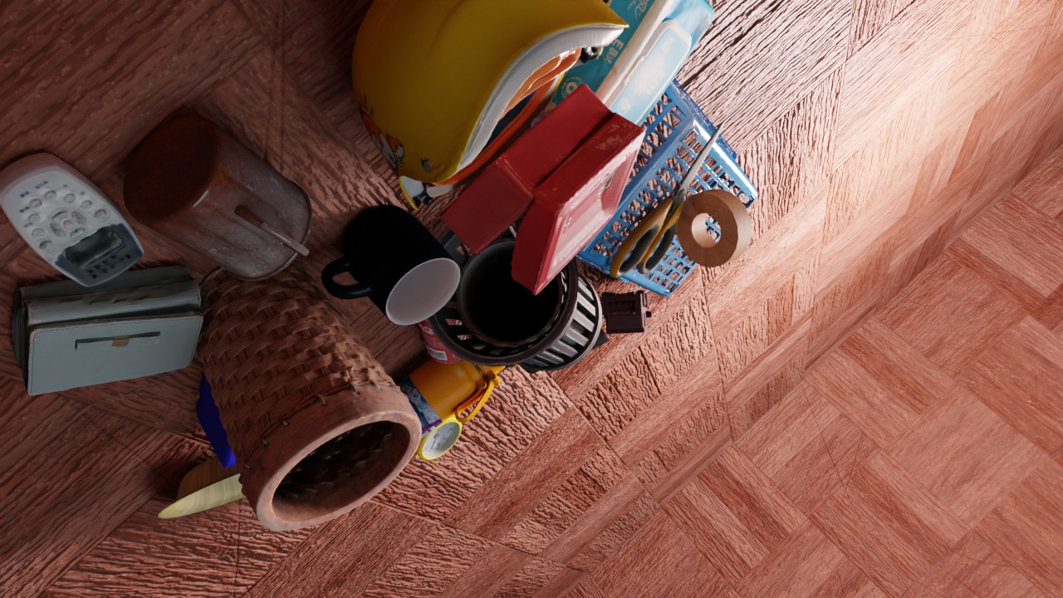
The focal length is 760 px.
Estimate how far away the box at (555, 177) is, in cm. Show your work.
Edges: (610, 110), (471, 253)
True size parallel to the image plane ≈ 18.5 cm
Size in pixels = √((610 − 471)² + (253 − 110)²) = 199 px
Distance from the camera = focal length × true size / size in pixels = 760 × 18.5 / 199 = 70.7 cm
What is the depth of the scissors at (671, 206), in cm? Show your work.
Edges: (720, 133), (609, 273)
True size parallel to the image plane ≈ 21.3 cm
Size in pixels = √((720 − 609)² + (273 − 133)²) = 179 px
Distance from the camera = focal length × true size / size in pixels = 760 × 21.3 / 179 = 90.4 cm
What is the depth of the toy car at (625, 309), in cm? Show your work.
Edges: (603, 313), (651, 313)
True size parallel to the image plane ≈ 7.2 cm
Size in pixels = 651 − 603 = 48 px
Distance from the camera = focal length × true size / size in pixels = 760 × 7.2 / 48 = 114.0 cm
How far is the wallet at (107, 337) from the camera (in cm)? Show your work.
Edges: (13, 342), (202, 315)
True size parallel to the image plane ≈ 15.5 cm
Size in pixels = √((202 − 13)² + (342 − 315)²) = 191 px
Distance from the camera = focal length × true size / size in pixels = 760 × 15.5 / 191 = 61.7 cm
